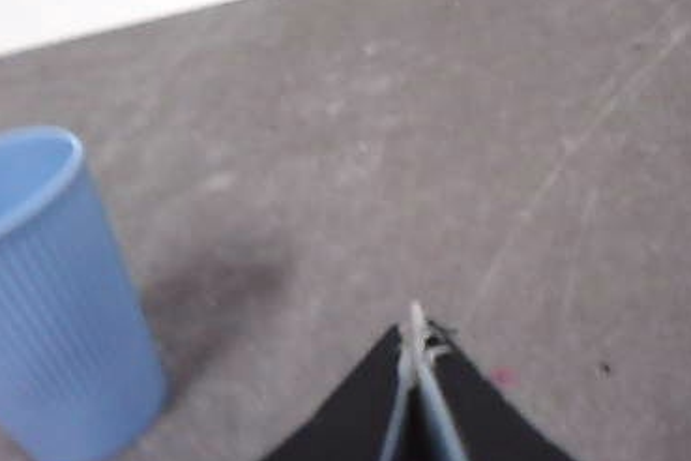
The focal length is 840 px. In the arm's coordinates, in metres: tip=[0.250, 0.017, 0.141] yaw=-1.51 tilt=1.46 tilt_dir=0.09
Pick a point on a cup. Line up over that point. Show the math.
Cup: at (14, 295)
Going straight down, the gripper lands: below the picture
Error right in the picture ≈ -0.140 m
Error up in the picture ≈ 0.117 m
Picture right, in the arm's axes = (cos(yaw), sin(yaw)) = (cos(-1.51), sin(-1.51)) = (0.061, -0.998)
Picture up, in the arm's axes = (-sin(yaw), cos(yaw)) = (0.998, 0.061)
Move = error right · picture right + error up · picture up = -0.140 · (0.061, -0.998) + 0.117 · (0.998, 0.061) = (0.108, 0.147) m
Target = tip + move = (0.250, 0.017) + (0.108, 0.147) = (0.358, 0.164) m
Length of the move = √(0.108² + 0.147²) = 0.182 m
Lined up to begin with (within 0.02 m)? 0.182 ≥ 0.02, so no
